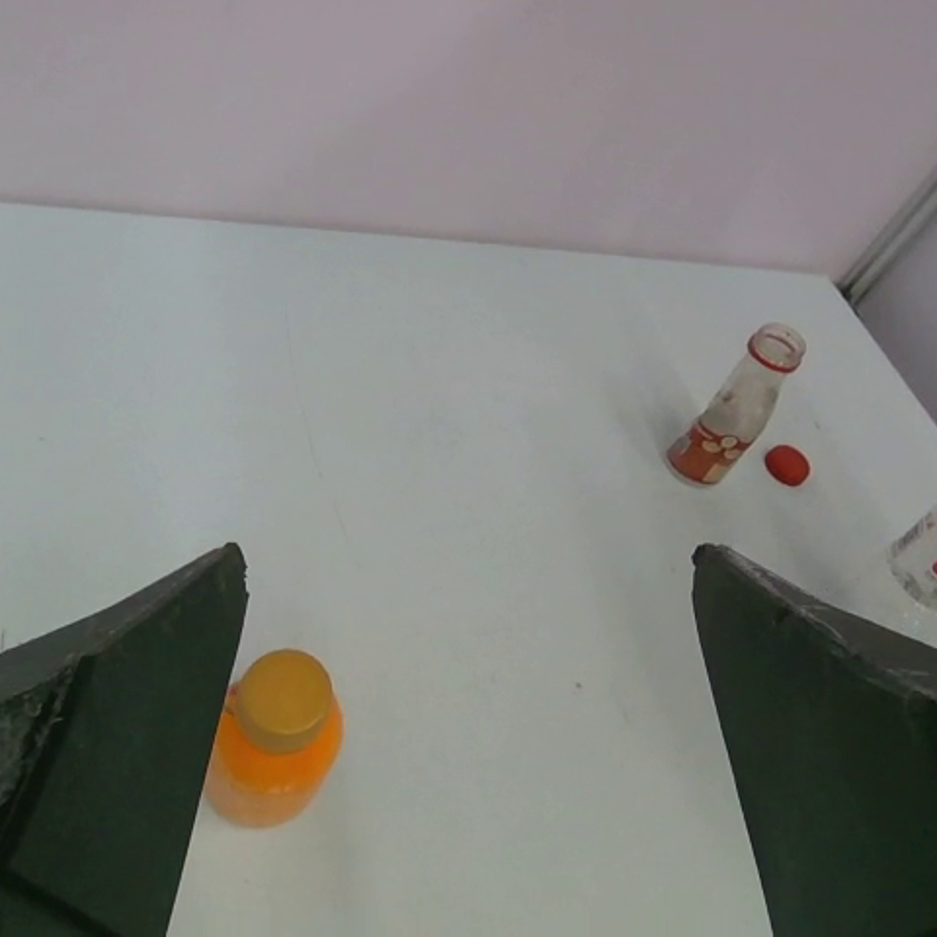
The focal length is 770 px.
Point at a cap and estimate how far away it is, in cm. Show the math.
Location: (285, 688)
Endpoints: (253, 744), (311, 658)
Size in pixels = sqrt((311 - 253)^2 + (744 - 658)^2) = 104 px
Actual size ≈ 4.2 cm
Distance from the camera = focal length * actual size / size in pixels = 770 * 4.2 / 104 = 31.1 cm
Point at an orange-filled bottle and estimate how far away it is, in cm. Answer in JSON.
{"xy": [282, 727], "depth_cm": 31.5}
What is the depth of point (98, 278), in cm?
58.4
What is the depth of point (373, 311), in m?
0.656
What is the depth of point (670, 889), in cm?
43.8
